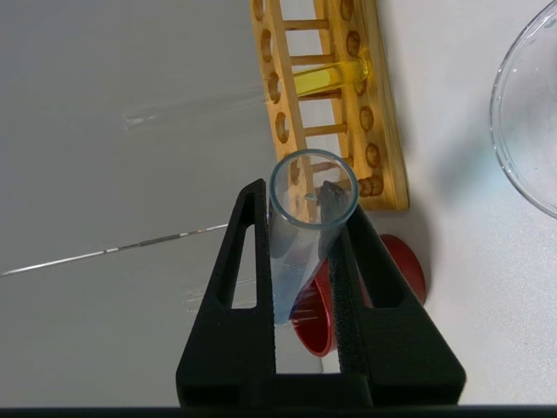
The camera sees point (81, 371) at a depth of 404mm.
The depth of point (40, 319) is 390mm.
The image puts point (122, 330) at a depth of 419mm.
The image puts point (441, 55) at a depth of 236mm.
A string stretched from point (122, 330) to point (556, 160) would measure 422mm.
